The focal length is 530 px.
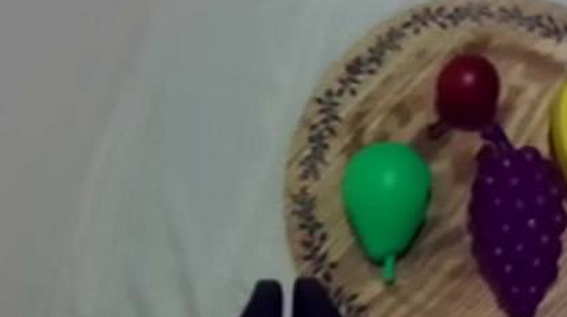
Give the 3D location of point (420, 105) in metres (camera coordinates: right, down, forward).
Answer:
(0.114, -0.045, 0.429)

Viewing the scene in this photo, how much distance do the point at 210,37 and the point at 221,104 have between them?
8.6cm

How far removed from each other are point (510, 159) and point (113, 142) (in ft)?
1.358

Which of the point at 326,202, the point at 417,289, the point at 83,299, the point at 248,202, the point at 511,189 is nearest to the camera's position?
the point at 511,189

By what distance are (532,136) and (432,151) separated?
3.25 inches

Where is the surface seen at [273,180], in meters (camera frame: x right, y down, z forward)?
(-0.009, 0.019, 0.471)

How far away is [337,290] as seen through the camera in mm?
404

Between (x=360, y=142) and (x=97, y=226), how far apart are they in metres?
0.297

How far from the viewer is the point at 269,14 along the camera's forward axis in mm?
533

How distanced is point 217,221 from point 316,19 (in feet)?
0.711

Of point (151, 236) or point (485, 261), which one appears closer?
point (485, 261)

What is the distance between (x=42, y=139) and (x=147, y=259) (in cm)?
16.8

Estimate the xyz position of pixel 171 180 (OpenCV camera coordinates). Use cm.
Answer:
(-11.2, 2.1, 51.9)

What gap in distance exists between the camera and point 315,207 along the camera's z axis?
432 mm

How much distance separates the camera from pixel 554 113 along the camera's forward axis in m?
0.361

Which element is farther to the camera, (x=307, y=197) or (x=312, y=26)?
(x=312, y=26)

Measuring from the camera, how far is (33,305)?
53.0 cm

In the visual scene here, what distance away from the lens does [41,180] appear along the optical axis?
0.516 metres

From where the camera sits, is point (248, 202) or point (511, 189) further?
point (248, 202)

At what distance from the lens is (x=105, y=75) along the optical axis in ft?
1.845

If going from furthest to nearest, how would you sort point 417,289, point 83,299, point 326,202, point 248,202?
point 83,299, point 248,202, point 326,202, point 417,289

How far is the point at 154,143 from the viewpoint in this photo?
542 mm

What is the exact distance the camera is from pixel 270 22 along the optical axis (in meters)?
0.528
